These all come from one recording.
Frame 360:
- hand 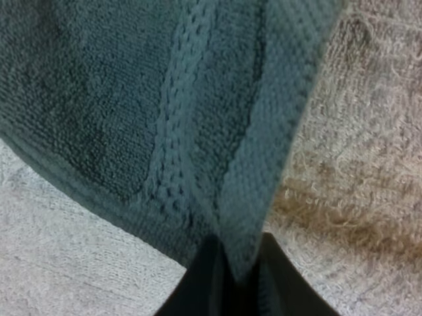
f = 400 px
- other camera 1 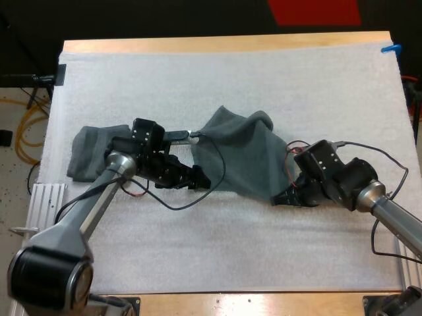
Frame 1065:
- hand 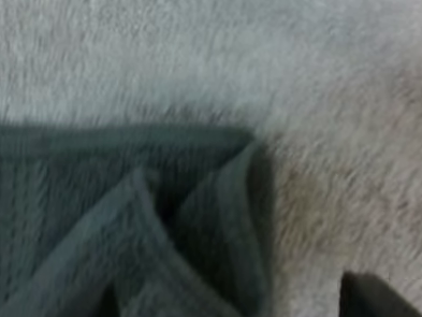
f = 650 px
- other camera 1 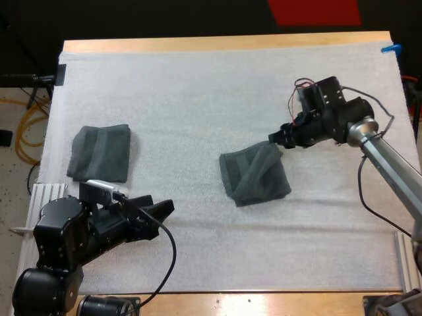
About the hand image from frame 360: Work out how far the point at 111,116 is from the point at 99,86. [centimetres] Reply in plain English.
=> Approximately 1.1 centimetres.
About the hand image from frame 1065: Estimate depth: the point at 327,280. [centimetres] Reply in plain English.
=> I'd estimate 21.2 centimetres.
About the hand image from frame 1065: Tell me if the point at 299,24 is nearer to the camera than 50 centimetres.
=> Yes
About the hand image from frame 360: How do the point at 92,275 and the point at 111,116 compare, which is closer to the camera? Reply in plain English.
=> The point at 111,116 is closer to the camera.
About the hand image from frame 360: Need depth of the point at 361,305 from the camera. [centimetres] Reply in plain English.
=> Looks like 16.5 centimetres.
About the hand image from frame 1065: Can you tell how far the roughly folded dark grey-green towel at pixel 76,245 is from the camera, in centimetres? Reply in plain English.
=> About 15.6 centimetres from the camera.
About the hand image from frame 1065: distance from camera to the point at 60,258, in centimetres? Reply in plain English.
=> Close to 15.9 centimetres.
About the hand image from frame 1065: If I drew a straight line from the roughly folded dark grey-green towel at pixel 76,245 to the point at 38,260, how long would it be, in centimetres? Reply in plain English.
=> About 1.7 centimetres, straight-line.
